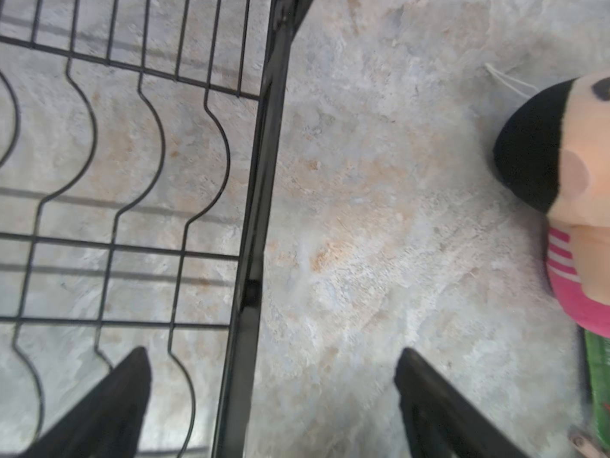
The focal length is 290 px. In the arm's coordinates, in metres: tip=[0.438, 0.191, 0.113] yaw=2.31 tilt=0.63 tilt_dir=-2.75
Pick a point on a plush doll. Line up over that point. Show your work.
Plush doll: pixel (601, 151)
Going straight down, the gripper lands at: (243, 303)
Error right in the image: about 0.201 m
Error up in the image: about 0.089 m
Image right, in the arm's axes = (cos(yaw), sin(yaw)) = (cos(2.31), sin(2.31)) = (-0.674, 0.739)
Image up, in the arm's axes = (-sin(yaw), cos(yaw)) = (-0.739, -0.674)
Move = error right * image right + error up * image up = 0.201 * (-0.674, 0.739) + 0.089 * (-0.739, -0.674) = (-0.201, 0.089) m
New position = tip + move = (0.438, 0.191) + (-0.201, 0.089) = (0.237, 0.280) m
Length of the move = sqrt((-0.201)^2 + 0.089^2) = 0.220 m
Already lined up (within 0.02 m)? 0.220 >= 0.02, so no
